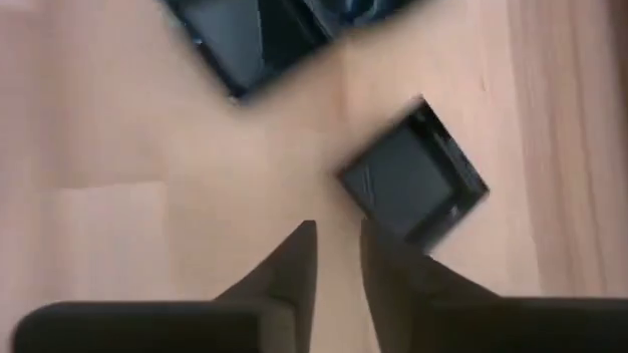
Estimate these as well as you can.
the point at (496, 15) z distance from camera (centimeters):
20
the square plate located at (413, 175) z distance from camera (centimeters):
17
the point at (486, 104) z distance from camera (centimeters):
19
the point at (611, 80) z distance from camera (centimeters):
22
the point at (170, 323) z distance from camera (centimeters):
3
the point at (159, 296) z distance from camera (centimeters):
14
